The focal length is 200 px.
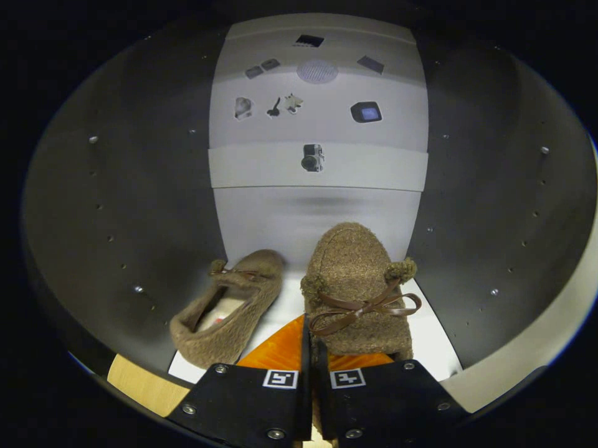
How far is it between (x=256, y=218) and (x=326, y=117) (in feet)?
0.679

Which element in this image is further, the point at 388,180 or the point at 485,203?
the point at 388,180

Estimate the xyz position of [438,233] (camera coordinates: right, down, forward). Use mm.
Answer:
(195, 14, 239)

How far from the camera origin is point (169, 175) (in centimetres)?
19.7

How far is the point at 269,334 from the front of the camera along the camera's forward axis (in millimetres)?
210

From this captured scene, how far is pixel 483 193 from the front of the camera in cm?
14.3

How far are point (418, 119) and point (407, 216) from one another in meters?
0.187

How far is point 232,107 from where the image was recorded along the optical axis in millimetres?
252

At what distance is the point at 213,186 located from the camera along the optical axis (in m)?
0.304

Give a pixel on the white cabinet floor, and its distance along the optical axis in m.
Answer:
[434, 339], 0.172 m

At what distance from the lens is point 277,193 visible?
1.005 feet

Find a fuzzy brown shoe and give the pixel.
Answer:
(357, 280)

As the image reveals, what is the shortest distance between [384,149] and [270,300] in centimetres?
28.9

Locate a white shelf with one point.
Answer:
(373,170)

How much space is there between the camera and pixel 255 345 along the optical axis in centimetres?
19.2

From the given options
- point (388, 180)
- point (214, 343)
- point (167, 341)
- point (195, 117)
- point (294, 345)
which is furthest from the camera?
point (388, 180)

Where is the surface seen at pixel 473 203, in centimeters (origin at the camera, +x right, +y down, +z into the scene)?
(18.9, -2.8, 16.1)

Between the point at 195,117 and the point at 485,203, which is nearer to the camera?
the point at 485,203

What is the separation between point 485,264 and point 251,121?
1.182 ft

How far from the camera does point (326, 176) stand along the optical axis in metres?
0.291
